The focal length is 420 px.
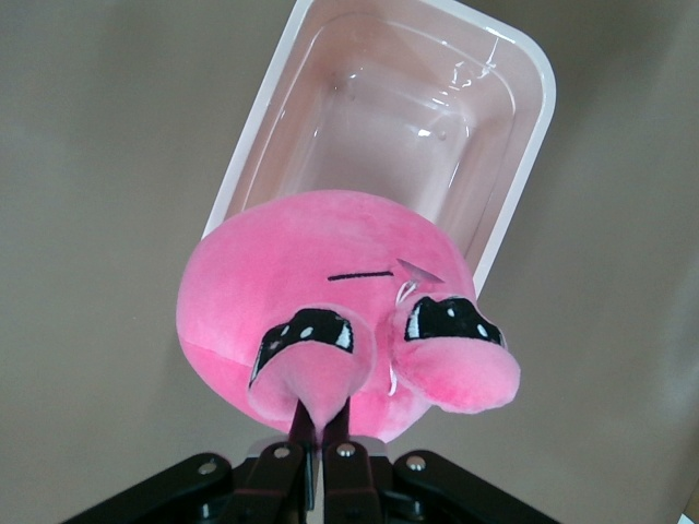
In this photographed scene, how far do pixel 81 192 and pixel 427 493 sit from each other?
1.650 feet

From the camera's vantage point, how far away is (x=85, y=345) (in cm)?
47.6

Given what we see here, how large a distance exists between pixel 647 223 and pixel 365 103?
36.1 cm

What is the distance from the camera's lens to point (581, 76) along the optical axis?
0.48m

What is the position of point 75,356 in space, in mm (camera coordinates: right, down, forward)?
(-314, 106, 476)

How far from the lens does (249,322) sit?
0.672 ft

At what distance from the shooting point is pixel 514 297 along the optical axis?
49.7 centimetres

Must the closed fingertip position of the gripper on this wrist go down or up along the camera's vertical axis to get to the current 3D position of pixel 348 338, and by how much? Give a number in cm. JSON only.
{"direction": "up", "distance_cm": 3.1}

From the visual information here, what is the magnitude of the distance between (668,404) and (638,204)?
250mm

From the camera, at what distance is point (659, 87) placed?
0.49 metres

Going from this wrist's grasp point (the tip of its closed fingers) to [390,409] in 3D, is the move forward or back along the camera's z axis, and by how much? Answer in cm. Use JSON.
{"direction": "forward", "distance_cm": 2.4}

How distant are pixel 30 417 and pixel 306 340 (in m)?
0.50

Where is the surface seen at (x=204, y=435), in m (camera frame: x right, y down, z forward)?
(-0.173, 0.201, 0.494)

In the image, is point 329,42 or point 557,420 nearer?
point 329,42

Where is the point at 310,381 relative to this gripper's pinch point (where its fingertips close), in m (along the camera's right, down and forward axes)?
(-0.004, -0.019, -0.018)

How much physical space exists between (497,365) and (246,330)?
11.5 centimetres

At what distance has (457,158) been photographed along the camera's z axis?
18.85 inches

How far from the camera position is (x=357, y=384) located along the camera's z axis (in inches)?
6.07

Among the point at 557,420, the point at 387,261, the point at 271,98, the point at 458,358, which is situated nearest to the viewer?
the point at 458,358

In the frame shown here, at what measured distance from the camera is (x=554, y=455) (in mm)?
516

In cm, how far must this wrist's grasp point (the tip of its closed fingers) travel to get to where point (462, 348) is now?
6.0

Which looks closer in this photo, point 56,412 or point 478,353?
point 478,353

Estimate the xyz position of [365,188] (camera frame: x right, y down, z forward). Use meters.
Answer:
(0.015, -0.086, 0.481)

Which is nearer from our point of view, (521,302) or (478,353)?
(478,353)

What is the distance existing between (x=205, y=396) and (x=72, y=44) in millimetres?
418

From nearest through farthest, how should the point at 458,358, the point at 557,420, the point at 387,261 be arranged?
the point at 458,358
the point at 387,261
the point at 557,420

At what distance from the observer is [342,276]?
0.670 feet
